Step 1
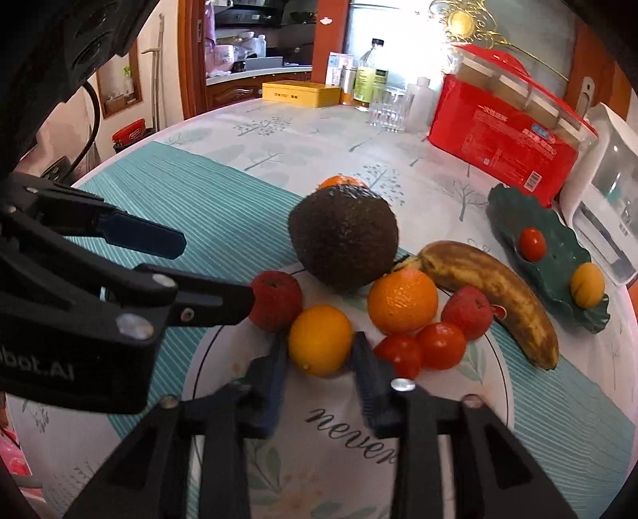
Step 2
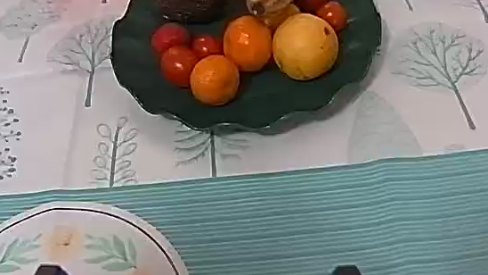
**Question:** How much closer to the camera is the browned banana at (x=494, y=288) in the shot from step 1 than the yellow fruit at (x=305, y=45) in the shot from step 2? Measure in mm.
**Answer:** 285 millimetres.

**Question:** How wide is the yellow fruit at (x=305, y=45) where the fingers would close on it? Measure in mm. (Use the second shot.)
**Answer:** 53 millimetres.

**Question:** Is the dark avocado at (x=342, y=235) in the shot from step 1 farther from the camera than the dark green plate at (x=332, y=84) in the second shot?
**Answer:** No.

